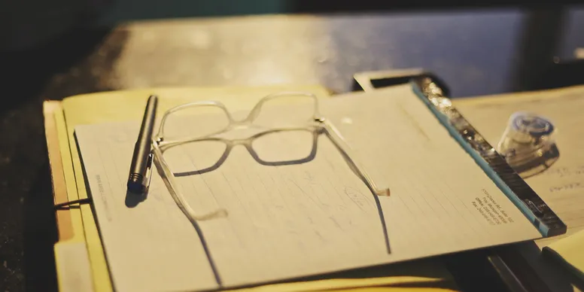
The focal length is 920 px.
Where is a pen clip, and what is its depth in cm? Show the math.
Position in the image: (149, 174)
Endpoints: (144, 193), (151, 153)
Size in the image = sqrt((151 - 144)^2 + (193 - 153)^2) = 41 px
Physical size ≈ 3.2 cm
Distance from the camera = focal length * physical size / size in the image = 920 * 3.2 / 41 = 71.8 cm
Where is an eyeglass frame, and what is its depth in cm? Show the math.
Position in the image: (241, 123)
Endpoints: (153, 155), (342, 139)
Size in the image = sqrt((342 - 153)^2 + (155 - 139)^2) = 190 px
Physical size ≈ 15.7 cm
Distance from the camera = focal length * physical size / size in the image = 920 * 15.7 / 190 = 76.0 cm
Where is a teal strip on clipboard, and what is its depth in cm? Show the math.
Position in the image: (489, 158)
Endpoints: (415, 78), (558, 233)
Size in the image = sqrt((558 - 415)^2 + (233 - 78)^2) = 211 px
Physical size ≈ 17.3 cm
Distance from the camera = focal length * physical size / size in the image = 920 * 17.3 / 211 = 75.4 cm
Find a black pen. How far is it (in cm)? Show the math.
Position in the image: (143, 149)
Endpoints: (134, 193), (153, 95)
Size in the image = sqrt((153 - 134)^2 + (193 - 95)^2) = 100 px
Physical size ≈ 8.0 cm
Distance from the camera = focal length * physical size / size in the image = 920 * 8.0 / 100 = 73.6 cm
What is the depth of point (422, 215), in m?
0.701
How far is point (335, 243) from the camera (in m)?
0.669
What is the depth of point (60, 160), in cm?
75.1
